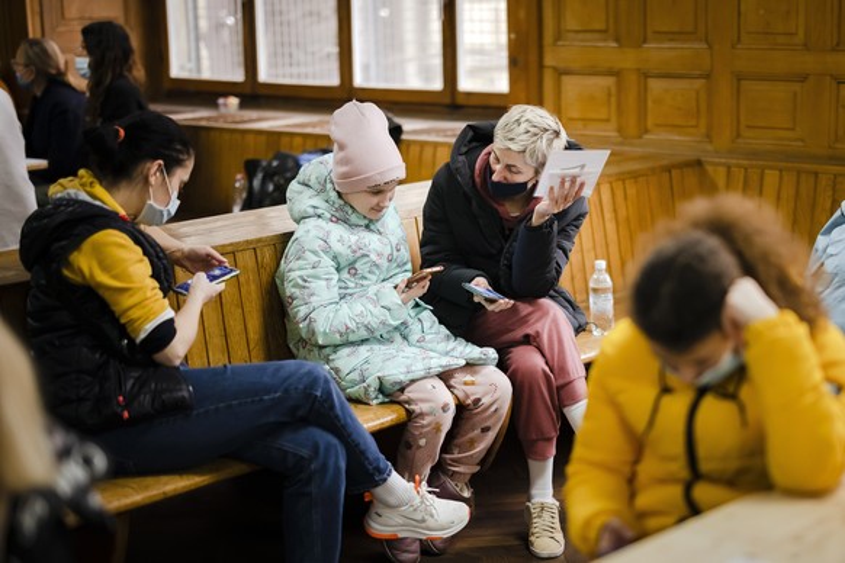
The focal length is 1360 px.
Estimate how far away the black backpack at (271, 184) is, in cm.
626.2
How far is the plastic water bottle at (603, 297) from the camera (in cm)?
478.5
